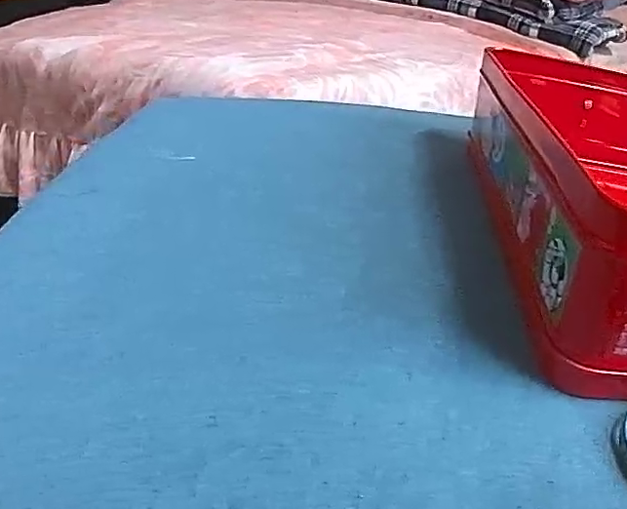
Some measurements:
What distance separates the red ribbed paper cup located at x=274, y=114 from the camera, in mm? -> I can't find the red ribbed paper cup in this picture.
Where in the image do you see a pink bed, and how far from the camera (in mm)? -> x=227, y=49, 791 millimetres
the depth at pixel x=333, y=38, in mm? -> Its depth is about 923 millimetres.
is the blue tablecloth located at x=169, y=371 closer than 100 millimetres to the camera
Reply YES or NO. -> NO.
